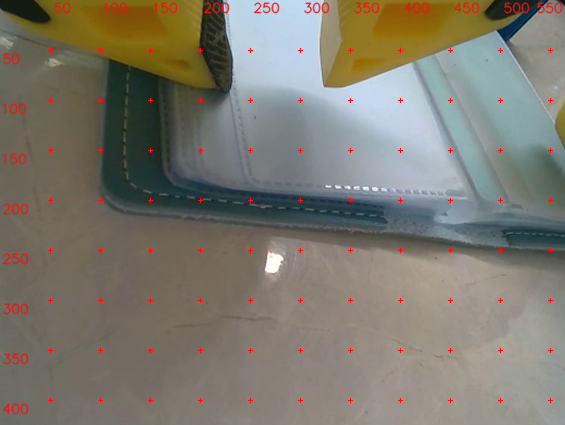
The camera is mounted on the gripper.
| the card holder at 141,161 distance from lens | 7.5 cm |
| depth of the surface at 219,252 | 7.5 cm |
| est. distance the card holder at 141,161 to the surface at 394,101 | 6.8 cm |
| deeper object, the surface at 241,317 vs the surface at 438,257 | The surface at 438,257 |
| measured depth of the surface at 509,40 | 21.6 cm |
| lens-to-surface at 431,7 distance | 6.9 cm |
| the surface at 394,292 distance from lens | 8.9 cm |
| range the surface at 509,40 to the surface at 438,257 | 16.8 cm |
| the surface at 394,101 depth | 11.2 cm |
